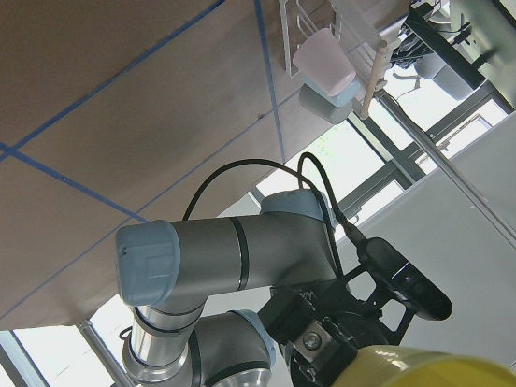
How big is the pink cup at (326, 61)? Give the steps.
Actual size ~ 9.3 cm
Edges: (305, 40), (349, 84)
Size in the image = sqrt((349 - 305)**2 + (84 - 40)**2) = 62 px
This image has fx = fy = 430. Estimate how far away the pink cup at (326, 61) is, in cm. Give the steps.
Depth = focal length * actual size / size in the image = 430 * 9.3 / 62 = 64.5 cm
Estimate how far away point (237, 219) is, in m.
0.454
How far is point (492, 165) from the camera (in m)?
2.755
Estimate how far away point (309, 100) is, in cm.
80.0
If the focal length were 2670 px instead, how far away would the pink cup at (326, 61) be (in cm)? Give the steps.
Depth = focal length * actual size / size in the image = 2670 * 9.3 / 62 = 400.5 cm
